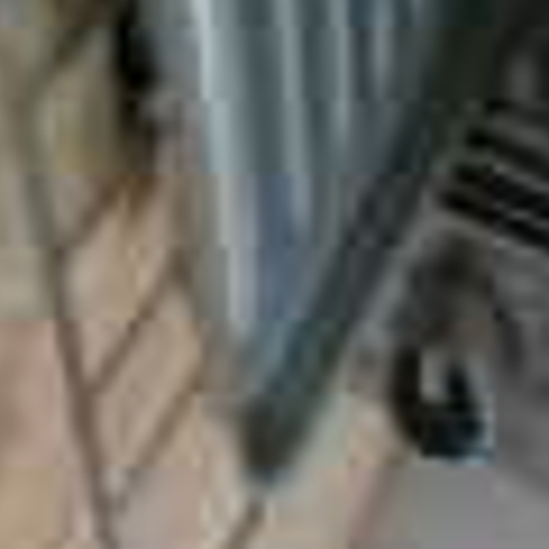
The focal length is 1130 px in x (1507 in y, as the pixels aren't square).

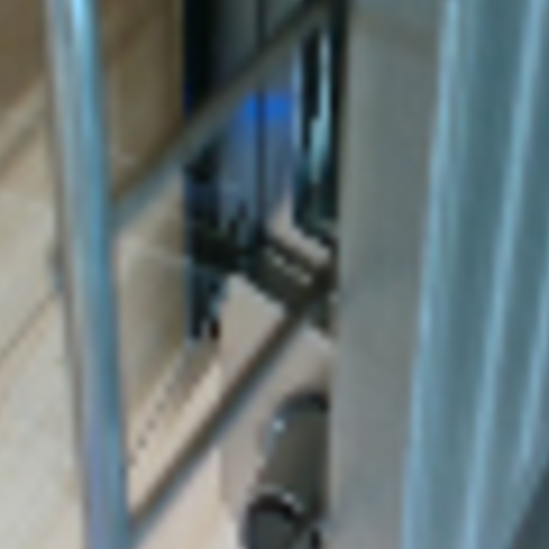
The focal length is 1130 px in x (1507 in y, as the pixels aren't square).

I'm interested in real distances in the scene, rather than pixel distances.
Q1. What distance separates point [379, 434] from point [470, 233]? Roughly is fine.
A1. approx. 0.02m

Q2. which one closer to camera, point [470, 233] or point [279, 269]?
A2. point [470, 233]

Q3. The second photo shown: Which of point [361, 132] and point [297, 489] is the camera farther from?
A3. point [297, 489]

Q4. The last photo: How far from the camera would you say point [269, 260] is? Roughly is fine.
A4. approx. 0.28m

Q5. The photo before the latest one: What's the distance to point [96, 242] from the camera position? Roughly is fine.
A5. approx. 0.37m

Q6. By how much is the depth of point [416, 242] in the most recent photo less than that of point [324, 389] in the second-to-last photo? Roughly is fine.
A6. 0.16m

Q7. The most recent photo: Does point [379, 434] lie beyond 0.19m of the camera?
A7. no

